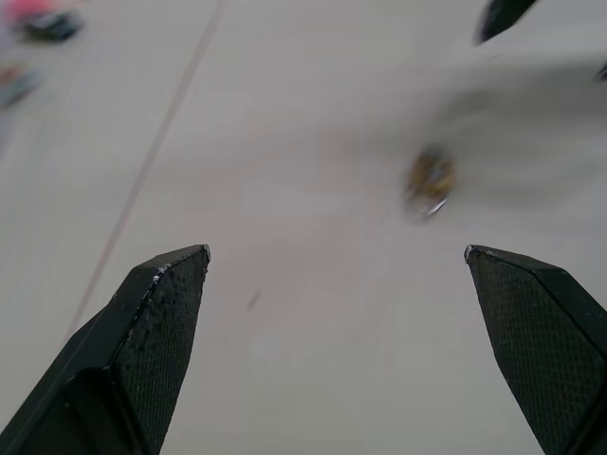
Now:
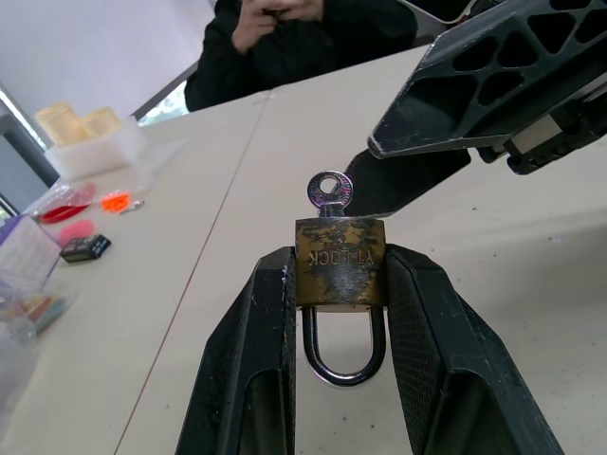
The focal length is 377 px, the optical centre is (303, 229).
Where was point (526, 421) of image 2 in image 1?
on the gripper
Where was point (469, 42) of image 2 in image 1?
moved
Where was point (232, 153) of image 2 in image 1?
out of view
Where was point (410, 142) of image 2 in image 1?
moved
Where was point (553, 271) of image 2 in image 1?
[560, 112]
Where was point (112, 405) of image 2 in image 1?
[116, 173]
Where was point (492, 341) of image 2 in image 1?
on the gripper
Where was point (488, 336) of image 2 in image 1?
on the gripper
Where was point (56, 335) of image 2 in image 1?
[35, 105]
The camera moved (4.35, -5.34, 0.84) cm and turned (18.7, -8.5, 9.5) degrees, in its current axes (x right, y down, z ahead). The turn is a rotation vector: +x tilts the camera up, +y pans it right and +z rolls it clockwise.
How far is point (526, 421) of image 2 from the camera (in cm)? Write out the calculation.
Same point in image 1: it moves with the camera, so can't triangulate
Depth ≈ 5.2 cm
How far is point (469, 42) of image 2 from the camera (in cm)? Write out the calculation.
Same point in image 1: it moved, so can't triangulate
Depth ≈ 7.8 cm
